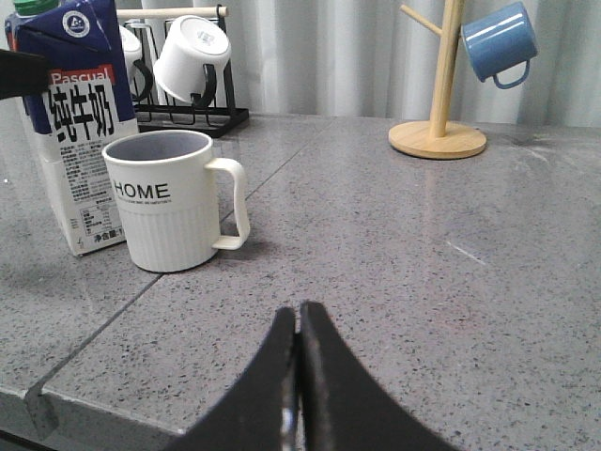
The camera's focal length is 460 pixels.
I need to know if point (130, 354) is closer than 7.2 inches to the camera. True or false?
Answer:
False
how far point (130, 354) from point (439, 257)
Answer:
9.6 inches
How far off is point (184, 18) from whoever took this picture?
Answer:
24.6 inches
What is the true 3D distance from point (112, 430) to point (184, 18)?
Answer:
20.9 inches
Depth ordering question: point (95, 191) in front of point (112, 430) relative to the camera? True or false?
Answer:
False
